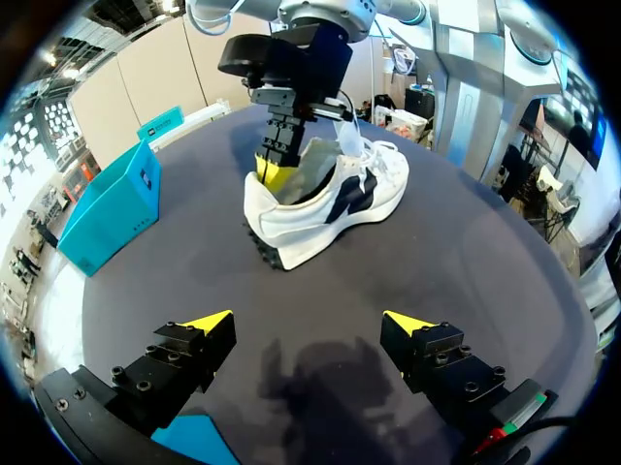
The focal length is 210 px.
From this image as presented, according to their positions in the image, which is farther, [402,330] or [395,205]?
[395,205]

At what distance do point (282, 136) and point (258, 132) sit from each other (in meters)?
0.490

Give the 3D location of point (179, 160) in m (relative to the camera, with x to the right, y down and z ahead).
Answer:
(-0.448, -0.266, 0.575)

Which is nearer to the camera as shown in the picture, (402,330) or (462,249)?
(402,330)

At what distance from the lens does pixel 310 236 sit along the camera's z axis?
0.259m

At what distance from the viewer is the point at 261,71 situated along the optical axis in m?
0.114

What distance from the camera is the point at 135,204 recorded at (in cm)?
32.0

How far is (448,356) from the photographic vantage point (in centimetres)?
5.4

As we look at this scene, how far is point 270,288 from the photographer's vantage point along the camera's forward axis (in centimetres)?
25.4

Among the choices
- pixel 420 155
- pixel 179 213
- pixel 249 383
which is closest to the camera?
pixel 249 383

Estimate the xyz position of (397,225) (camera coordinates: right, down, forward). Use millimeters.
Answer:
(134, -18, 293)

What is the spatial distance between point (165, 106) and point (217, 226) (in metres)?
2.147

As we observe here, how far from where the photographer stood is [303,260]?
0.267 m

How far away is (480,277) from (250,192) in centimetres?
32.8

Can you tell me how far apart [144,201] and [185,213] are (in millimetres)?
109

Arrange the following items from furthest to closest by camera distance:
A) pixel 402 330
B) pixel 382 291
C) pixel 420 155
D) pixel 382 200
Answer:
pixel 420 155 > pixel 382 200 > pixel 382 291 > pixel 402 330

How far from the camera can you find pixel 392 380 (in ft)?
0.543

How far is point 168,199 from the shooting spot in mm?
429

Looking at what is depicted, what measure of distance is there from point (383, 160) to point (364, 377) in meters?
0.277

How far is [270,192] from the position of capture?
0.219 m

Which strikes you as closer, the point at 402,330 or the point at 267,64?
the point at 402,330

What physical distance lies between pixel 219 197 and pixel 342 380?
1.265ft

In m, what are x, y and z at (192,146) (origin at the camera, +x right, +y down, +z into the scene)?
(-0.441, -0.342, 0.633)
